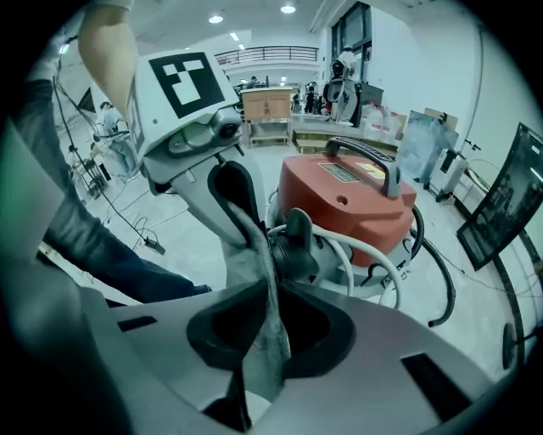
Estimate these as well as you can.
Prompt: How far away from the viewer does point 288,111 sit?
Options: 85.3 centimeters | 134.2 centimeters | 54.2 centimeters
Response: 134.2 centimeters

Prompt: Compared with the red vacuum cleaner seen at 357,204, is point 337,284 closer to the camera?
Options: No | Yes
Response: No

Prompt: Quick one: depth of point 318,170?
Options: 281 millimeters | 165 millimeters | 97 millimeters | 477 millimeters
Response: 165 millimeters

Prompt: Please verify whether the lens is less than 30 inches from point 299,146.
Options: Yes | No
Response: No

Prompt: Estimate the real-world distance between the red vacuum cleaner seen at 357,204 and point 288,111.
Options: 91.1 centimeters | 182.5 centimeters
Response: 182.5 centimeters

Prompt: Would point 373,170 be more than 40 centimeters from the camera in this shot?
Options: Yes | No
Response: No

